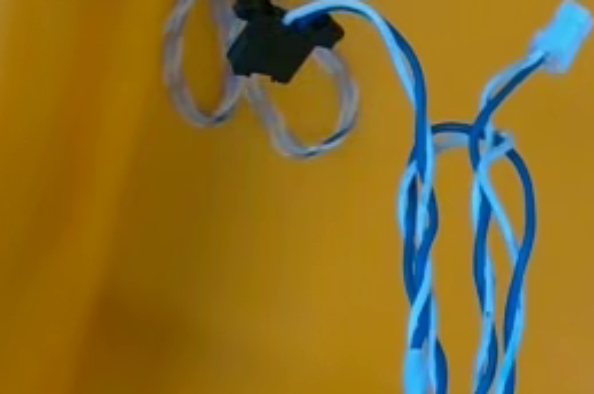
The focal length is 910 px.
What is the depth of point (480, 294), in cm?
22.4
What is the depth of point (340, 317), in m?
0.23
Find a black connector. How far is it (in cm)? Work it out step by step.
Position in the image: (280, 40)
Endpoints: (237, 33), (332, 50)
Apparent span = √((332 - 237)² + (50 - 33)²) = 97 px
Real span ≈ 2.2 cm
Distance from the camera = focal length × real span / apparent span = 910 × 2.2 / 97 = 20.6 cm
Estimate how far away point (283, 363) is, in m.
0.24
